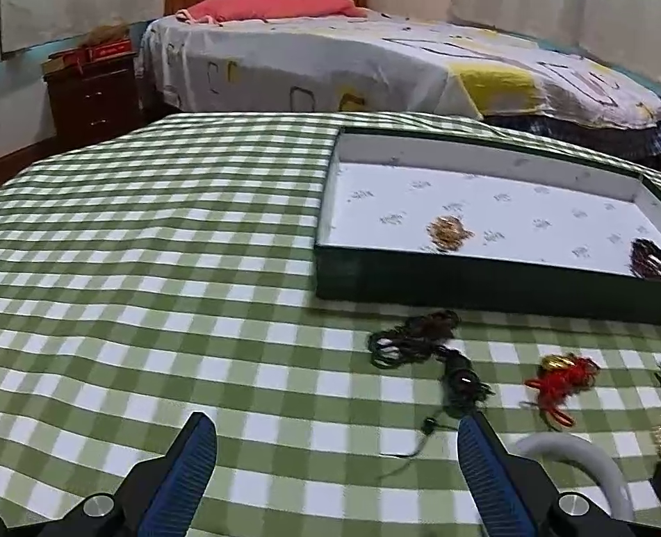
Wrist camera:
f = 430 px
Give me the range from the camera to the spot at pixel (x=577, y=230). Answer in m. approximately 0.319 m
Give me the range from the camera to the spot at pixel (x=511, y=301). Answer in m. approximately 0.227 m
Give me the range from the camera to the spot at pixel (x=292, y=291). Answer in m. approximately 0.244 m
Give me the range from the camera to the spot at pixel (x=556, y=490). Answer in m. approximately 0.074 m
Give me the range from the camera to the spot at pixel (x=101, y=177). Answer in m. approximately 0.392 m
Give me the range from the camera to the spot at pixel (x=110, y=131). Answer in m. approximately 1.881 m
